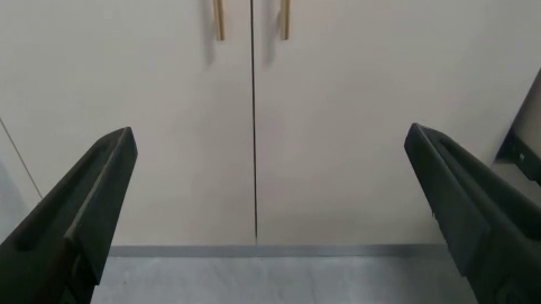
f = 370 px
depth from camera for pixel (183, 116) About 0.547m.
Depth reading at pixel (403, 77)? Looks like 0.523m.
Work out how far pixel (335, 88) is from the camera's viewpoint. About 0.529m from the camera.
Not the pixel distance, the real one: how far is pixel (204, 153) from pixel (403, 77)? That's roughly 0.317m.
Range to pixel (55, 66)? 0.485m.
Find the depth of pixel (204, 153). About 0.592m.
